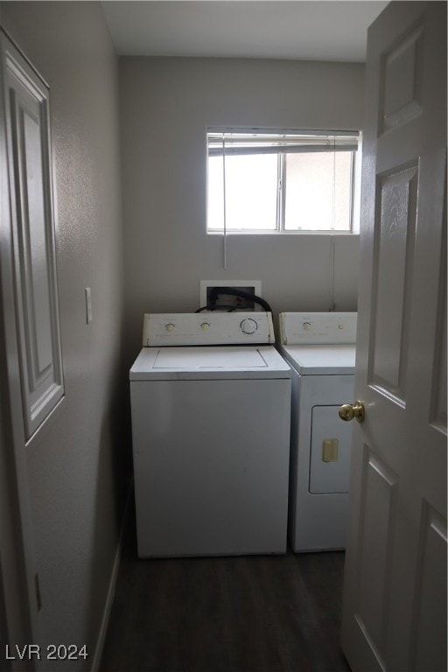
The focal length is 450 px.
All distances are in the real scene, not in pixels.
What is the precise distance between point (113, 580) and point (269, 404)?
0.99 meters

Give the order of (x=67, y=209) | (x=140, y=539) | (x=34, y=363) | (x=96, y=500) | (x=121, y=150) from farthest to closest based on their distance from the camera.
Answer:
(x=121, y=150) > (x=140, y=539) > (x=96, y=500) > (x=67, y=209) > (x=34, y=363)

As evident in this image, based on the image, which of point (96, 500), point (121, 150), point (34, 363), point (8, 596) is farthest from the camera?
point (121, 150)

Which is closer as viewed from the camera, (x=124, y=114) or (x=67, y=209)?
(x=67, y=209)

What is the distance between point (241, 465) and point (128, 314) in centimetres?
110

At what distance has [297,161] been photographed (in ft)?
8.54

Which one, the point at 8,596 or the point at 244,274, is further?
the point at 244,274

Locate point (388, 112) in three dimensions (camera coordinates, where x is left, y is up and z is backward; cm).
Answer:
(-42, 57, -115)

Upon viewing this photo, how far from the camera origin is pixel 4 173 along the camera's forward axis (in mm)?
733

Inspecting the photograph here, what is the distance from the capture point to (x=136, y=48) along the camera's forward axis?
7.37 feet

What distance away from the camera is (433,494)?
95 centimetres

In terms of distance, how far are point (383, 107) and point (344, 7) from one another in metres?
1.01

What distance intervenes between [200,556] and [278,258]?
162cm

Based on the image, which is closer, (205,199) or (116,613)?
(116,613)

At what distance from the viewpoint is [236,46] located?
2225mm

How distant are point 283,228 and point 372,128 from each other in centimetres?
142

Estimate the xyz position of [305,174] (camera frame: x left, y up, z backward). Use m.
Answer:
(-0.48, 0.95, -2.62)

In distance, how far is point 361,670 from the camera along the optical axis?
137 cm

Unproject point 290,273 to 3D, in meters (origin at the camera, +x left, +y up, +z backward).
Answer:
(-0.39, 0.37, -2.62)

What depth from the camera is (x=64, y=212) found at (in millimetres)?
1214

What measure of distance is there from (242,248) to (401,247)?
60.5 inches

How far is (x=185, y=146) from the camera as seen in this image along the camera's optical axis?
2.45 m

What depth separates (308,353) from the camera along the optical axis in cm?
225
